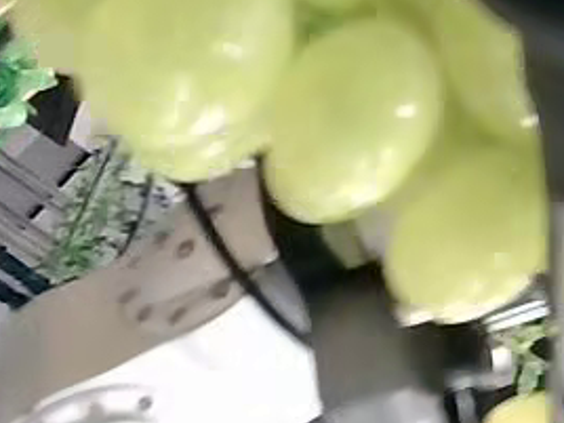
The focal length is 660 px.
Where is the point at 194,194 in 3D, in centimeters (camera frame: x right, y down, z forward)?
(-2.9, -0.6, 22.2)

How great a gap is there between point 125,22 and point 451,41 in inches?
2.05

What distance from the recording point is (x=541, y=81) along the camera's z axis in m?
0.068

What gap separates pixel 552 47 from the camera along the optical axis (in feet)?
0.206

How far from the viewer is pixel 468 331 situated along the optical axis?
0.193 metres

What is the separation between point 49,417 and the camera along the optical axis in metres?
0.226

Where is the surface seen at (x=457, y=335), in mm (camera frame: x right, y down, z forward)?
(52, 37, 196)

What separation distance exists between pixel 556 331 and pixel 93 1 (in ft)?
0.266

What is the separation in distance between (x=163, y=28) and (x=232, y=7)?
0.033 ft

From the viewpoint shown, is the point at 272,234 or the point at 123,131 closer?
the point at 123,131

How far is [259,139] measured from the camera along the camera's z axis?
10.6cm

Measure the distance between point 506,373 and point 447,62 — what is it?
11.9 cm

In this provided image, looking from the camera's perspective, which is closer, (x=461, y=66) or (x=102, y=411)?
(x=461, y=66)

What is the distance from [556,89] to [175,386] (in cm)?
18.6

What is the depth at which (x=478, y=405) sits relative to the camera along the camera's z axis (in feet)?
0.653

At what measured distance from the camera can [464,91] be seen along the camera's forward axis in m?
0.110

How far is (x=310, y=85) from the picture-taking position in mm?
100

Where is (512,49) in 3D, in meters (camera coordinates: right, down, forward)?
(0.037, -0.026, 0.104)

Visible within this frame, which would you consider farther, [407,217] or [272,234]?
[272,234]

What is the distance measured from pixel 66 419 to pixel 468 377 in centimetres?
13.0

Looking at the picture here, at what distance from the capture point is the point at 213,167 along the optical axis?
10.7 cm
